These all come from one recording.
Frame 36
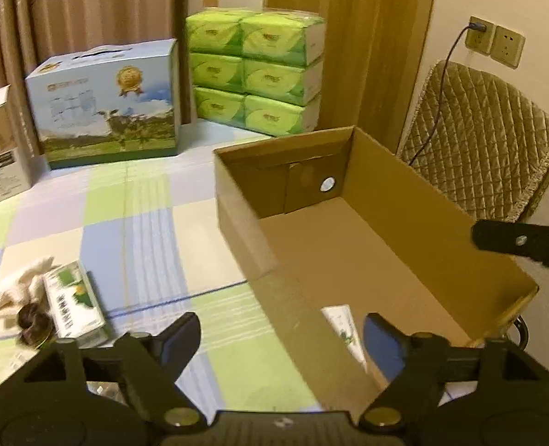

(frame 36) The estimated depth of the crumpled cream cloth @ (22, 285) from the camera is thirty-two centimetres.
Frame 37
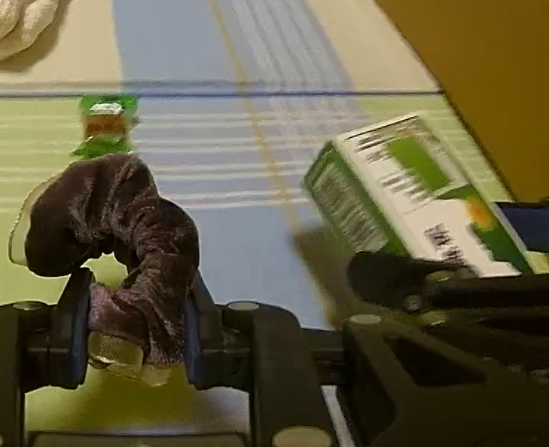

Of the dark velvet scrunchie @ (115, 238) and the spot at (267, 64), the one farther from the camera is the spot at (267, 64).
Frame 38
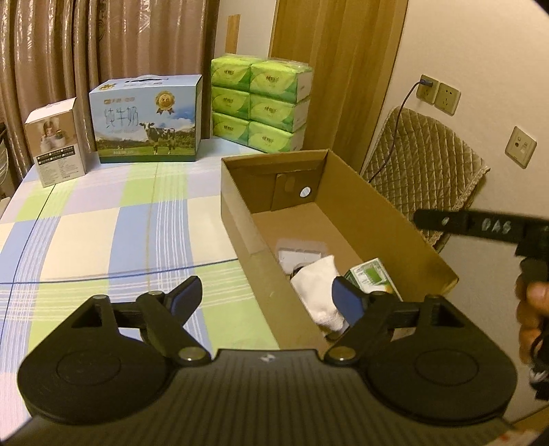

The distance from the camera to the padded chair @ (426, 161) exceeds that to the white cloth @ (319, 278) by forty centimetres.
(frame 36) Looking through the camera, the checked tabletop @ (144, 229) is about forty-eight centimetres away.
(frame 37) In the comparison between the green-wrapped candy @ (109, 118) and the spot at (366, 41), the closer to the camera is the green-wrapped candy @ (109, 118).
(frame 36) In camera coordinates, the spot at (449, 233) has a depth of thirty-six centimetres.
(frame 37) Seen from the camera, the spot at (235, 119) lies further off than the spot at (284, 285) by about five centimetres.
